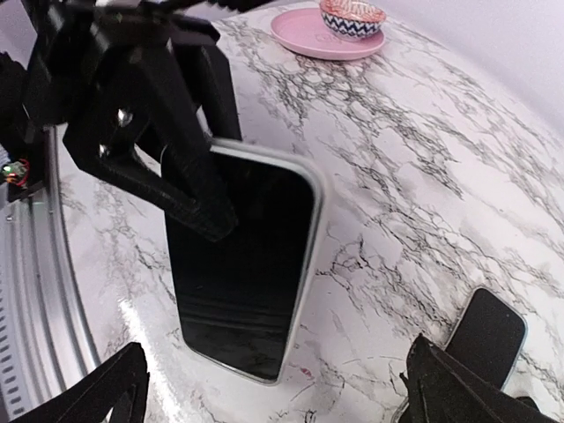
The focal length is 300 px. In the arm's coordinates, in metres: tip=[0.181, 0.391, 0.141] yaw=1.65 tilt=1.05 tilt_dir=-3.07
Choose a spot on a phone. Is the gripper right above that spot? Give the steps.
Phone: pixel (241, 285)
Going straight down, the gripper lands at: (277, 376)
Offset right in the image ≈ -0.016 m
Offset up in the image ≈ 0.038 m
Image right, in the arm's axes = (cos(yaw), sin(yaw)) = (cos(1.65), sin(1.65)) = (-0.079, 0.997)
Image up, in the arm's axes = (-sin(yaw), cos(yaw)) = (-0.997, -0.079)
Move = offset right × image right + offset up × image up = -0.016 × (-0.079, 0.997) + 0.038 × (-0.997, -0.079) = (-0.037, -0.019) m
New position = tip + move = (0.181, 0.391) + (-0.037, -0.019) = (0.144, 0.372) m
Distance to move = √((-0.037)² + (-0.019)²) = 0.042 m
Lined up (within 0.02 m)? 0.042 ≥ 0.02, so no
